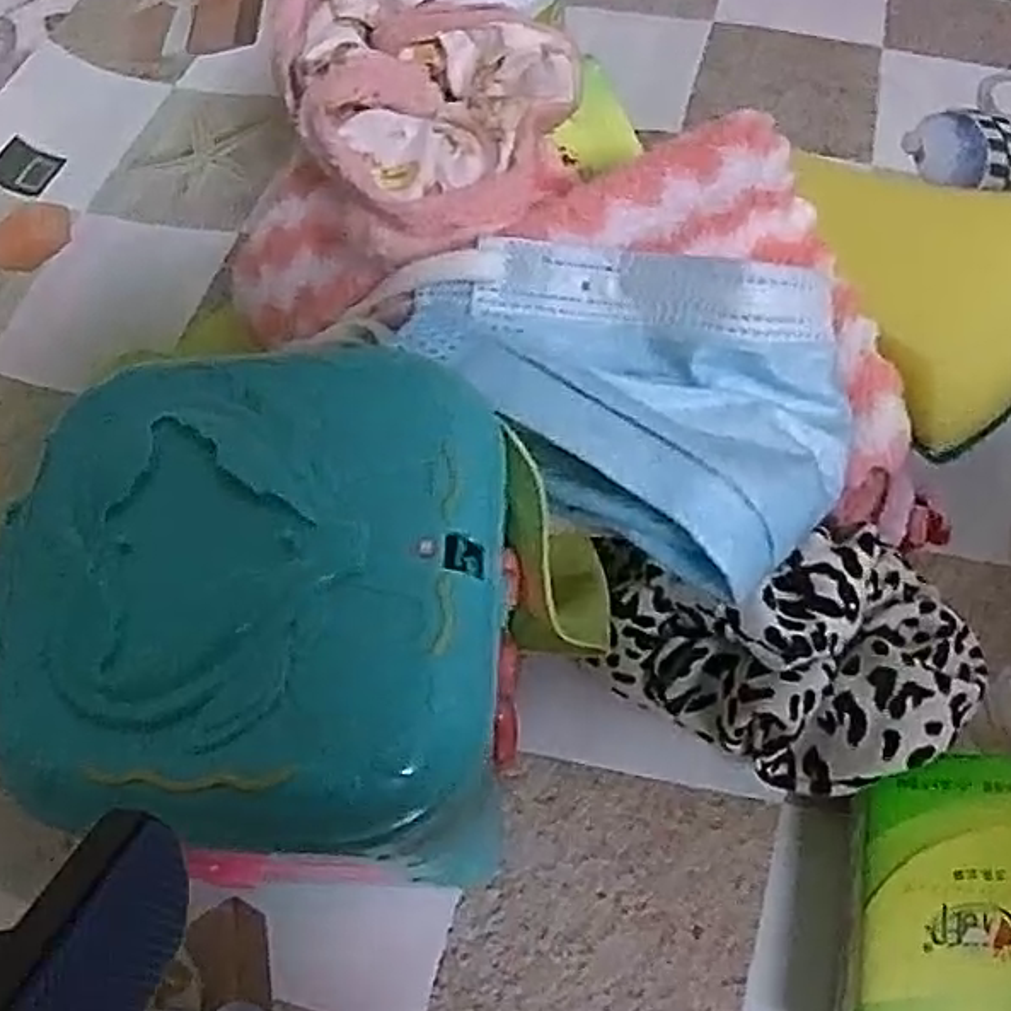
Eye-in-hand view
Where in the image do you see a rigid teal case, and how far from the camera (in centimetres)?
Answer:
x=236, y=597, 14 cm
